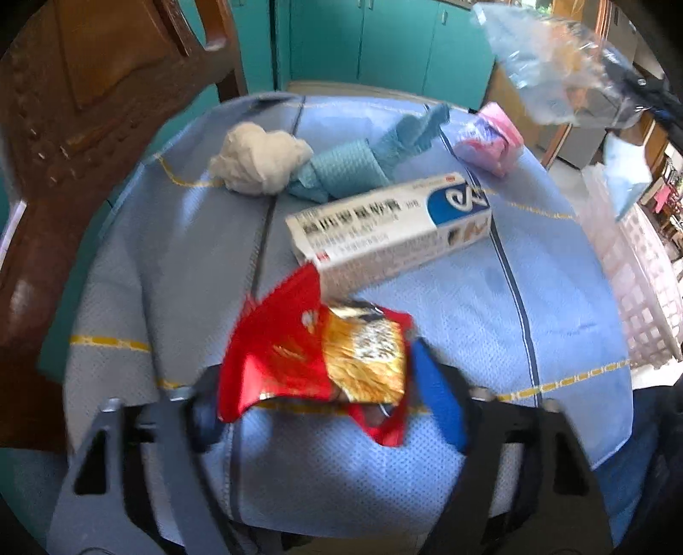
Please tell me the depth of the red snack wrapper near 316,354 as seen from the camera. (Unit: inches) Approx. 3.7 inches.
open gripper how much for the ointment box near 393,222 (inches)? Approx. 2.0 inches.
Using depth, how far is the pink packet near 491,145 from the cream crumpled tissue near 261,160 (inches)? Approx. 7.0 inches.
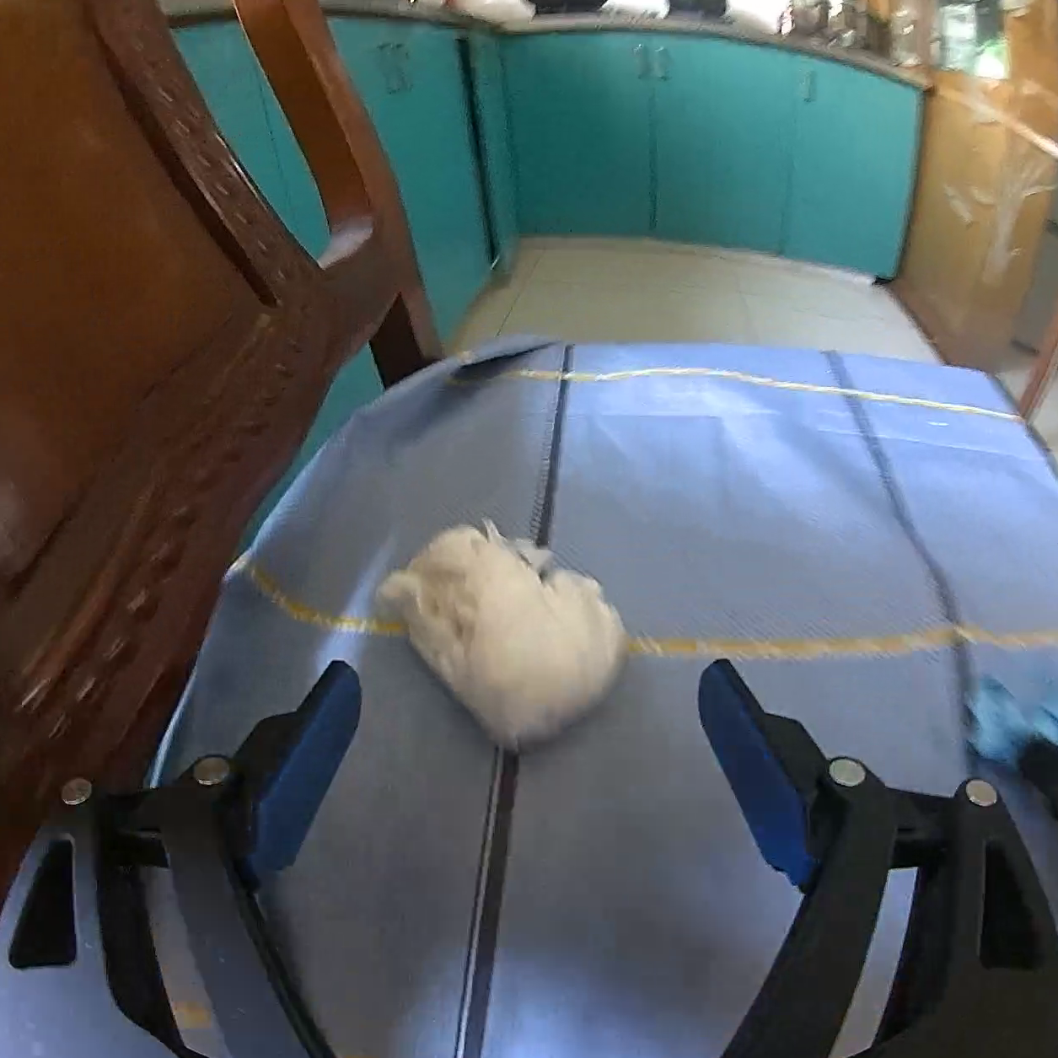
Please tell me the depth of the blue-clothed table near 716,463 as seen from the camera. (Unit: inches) Approx. 8.3 inches.
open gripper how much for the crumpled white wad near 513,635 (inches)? Approx. 2.5 inches.
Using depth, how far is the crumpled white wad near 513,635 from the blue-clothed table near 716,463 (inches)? Approx. 5.3 inches.
